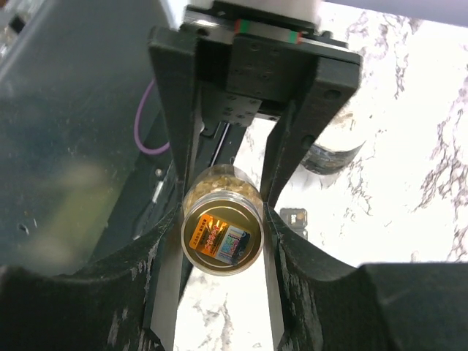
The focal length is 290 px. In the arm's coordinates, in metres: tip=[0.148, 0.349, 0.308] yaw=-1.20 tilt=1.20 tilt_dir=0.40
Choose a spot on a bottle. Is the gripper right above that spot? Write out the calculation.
Bottle: pixel (223, 204)
Where the gripper would land: (224, 215)
Offset right in the picture ≈ 0.002 m
Offset up in the picture ≈ 0.002 m
Picture right, in the arm's axes = (cos(yaw), sin(yaw)) = (cos(-1.20), sin(-1.20)) = (0.362, -0.932)
Picture up, in the arm's axes = (-sin(yaw), cos(yaw)) = (0.932, 0.362)
Move = offset right * picture right + offset up * picture up = 0.002 * (0.362, -0.932) + 0.002 * (0.932, 0.362) = (0.003, -0.001) m
Goal = tip + move = (0.148, 0.349) + (0.003, -0.001) = (0.151, 0.348) m
Distance to move = sqrt(0.003^2 + (-0.001)^2) = 0.003 m
Lined up (within 0.02 m)? 0.003 < 0.02, so yes
